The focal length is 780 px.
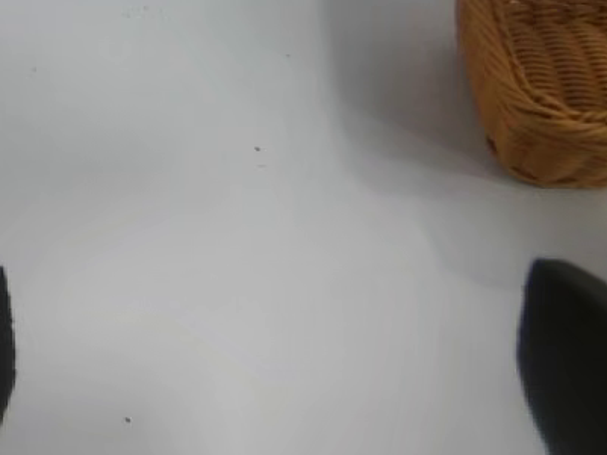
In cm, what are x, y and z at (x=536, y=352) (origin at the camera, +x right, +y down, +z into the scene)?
(3.5, 1.9, 12.2)

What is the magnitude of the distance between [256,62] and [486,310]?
0.208 meters

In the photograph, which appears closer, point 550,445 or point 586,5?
point 550,445

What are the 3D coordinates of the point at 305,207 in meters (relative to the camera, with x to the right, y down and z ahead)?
(0.001, -0.011, 0.424)

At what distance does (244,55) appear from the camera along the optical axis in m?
0.490

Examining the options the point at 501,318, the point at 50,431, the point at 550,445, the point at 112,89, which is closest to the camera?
the point at 550,445

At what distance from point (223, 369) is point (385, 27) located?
267 millimetres

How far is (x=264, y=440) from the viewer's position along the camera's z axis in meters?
0.349

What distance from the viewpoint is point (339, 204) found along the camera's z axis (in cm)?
42.8

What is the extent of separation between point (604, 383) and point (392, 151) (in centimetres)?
35.8

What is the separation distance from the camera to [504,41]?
15.29 inches

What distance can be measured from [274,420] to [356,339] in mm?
57

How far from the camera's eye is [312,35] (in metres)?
0.507

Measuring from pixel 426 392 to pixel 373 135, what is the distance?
0.160 metres

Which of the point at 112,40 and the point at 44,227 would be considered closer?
the point at 44,227

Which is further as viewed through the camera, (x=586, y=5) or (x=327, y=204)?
(x=586, y=5)

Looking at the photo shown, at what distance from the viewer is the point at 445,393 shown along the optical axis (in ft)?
1.215

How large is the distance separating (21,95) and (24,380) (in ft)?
0.592

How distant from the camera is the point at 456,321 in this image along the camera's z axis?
15.47 inches

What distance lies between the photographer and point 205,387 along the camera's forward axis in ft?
1.179

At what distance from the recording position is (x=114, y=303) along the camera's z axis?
379 mm

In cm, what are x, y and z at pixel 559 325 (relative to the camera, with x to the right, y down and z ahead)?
(3.6, 1.4, 11.4)

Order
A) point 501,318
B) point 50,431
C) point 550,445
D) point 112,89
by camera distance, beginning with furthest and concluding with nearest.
point 112,89 > point 501,318 > point 50,431 > point 550,445
